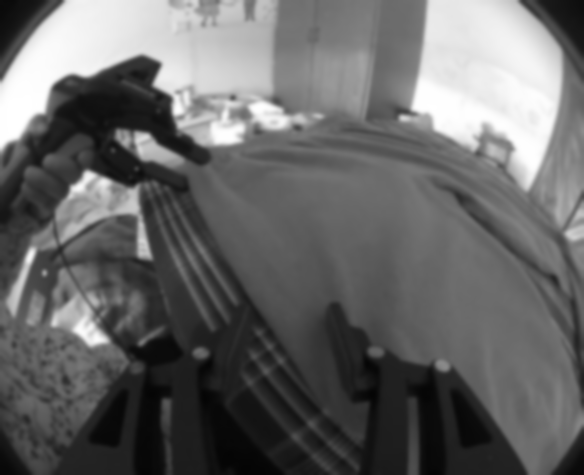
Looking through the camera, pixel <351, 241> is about 155 millimeters away.
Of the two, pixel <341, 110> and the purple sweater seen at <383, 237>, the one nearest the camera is the purple sweater seen at <383, 237>.
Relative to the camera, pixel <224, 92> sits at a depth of 1197 millimeters.
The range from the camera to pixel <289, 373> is 105 millimeters.
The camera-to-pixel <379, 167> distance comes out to 226 millimeters.
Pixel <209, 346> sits 80 millimeters from the camera.
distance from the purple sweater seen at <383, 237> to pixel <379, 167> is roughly 112 millimeters
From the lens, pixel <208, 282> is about 142 millimeters away.
